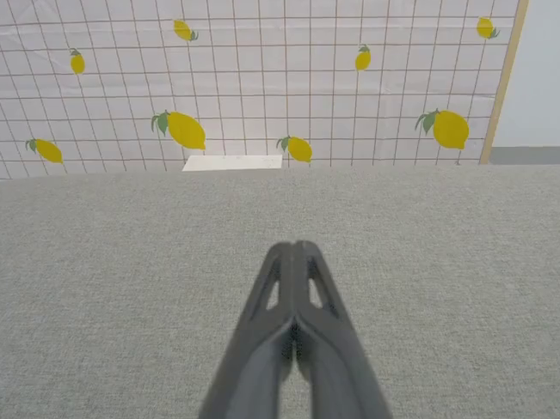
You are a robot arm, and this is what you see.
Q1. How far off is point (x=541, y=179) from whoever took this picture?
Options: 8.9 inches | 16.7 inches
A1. 16.7 inches

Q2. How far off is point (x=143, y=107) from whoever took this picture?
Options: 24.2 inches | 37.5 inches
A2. 37.5 inches

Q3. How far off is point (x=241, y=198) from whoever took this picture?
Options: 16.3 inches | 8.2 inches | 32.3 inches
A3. 16.3 inches

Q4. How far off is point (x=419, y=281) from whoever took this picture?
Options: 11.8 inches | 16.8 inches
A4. 11.8 inches

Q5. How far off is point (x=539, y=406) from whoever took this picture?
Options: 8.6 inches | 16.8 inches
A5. 8.6 inches

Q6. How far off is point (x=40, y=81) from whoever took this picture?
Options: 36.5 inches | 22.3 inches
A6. 36.5 inches

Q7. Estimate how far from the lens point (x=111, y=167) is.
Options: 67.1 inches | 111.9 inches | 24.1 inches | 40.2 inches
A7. 40.2 inches

